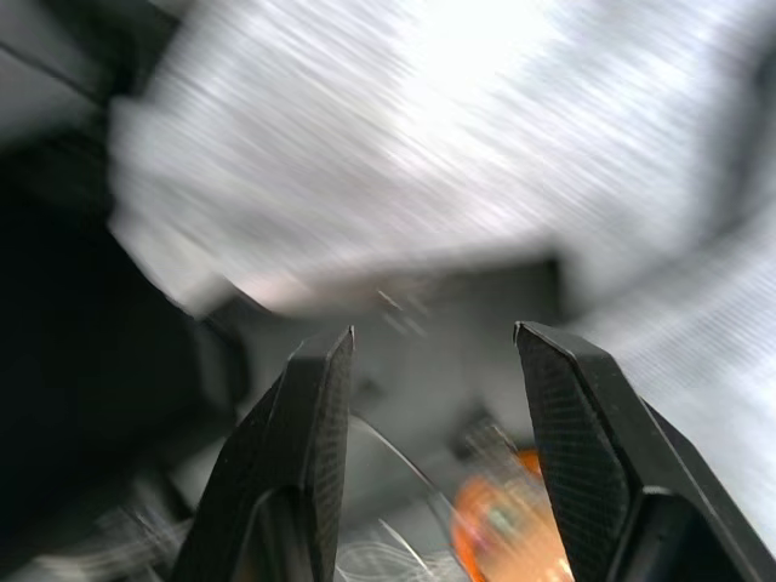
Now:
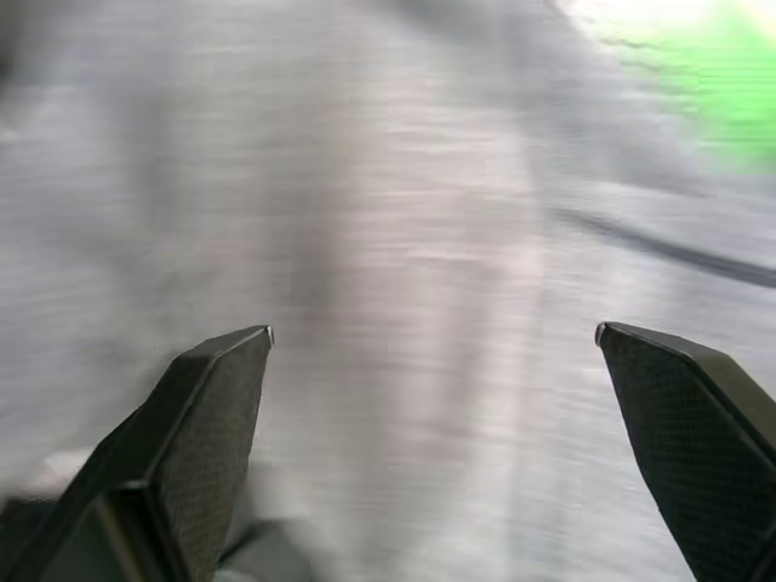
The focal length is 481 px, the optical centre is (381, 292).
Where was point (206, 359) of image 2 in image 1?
on the gripper
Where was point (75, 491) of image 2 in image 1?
on the gripper
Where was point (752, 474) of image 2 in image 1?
on the gripper
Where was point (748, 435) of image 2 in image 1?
on the gripper
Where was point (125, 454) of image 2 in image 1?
on the gripper
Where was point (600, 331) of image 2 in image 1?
on the gripper
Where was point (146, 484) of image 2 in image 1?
on the gripper
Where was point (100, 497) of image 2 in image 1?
on the gripper
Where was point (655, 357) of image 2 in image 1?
on the gripper
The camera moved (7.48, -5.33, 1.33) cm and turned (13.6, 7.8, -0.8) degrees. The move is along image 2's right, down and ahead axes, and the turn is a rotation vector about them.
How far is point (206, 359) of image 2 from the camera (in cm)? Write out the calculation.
In image 1: it moves with the camera, so can't triangulate
Depth ~ 7.6 cm
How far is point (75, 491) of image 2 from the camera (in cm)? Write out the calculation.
In image 1: it moves with the camera, so can't triangulate
Depth ~ 5.7 cm
